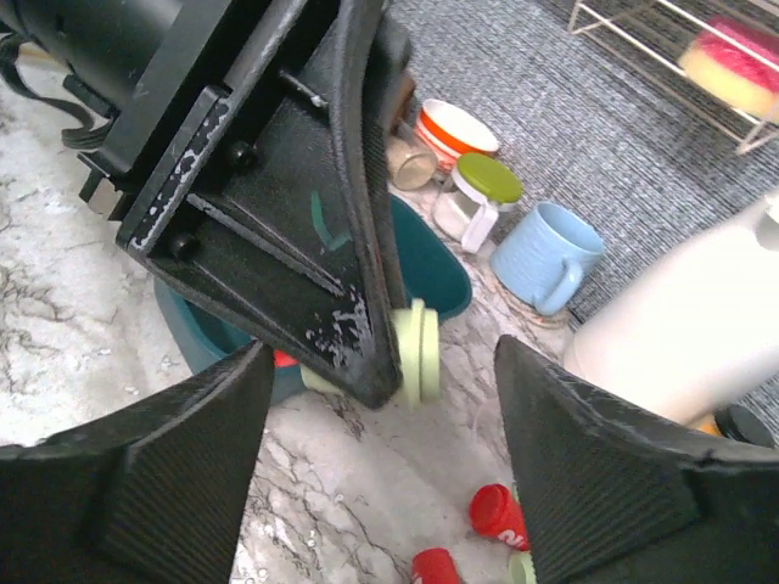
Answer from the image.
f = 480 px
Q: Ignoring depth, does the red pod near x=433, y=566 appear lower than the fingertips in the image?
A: yes
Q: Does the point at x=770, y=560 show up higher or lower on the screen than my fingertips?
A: lower
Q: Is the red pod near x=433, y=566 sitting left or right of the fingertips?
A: right
